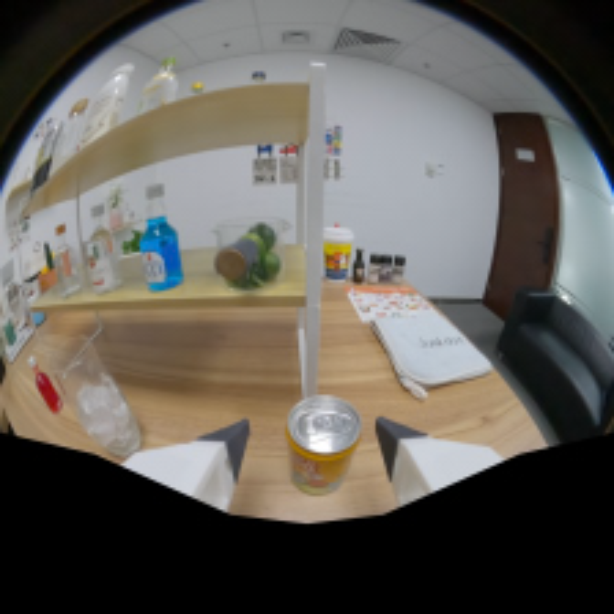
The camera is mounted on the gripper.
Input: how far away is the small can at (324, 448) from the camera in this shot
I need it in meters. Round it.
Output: 0.14 meters
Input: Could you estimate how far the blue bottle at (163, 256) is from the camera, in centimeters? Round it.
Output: 18 centimeters
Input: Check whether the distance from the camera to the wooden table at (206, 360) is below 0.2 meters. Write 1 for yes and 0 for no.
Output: 0
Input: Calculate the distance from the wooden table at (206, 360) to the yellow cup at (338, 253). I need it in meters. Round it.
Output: 0.42 meters
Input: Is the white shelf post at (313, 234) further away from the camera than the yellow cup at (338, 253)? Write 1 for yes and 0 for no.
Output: 0
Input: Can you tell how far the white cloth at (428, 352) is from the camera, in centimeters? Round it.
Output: 35 centimeters
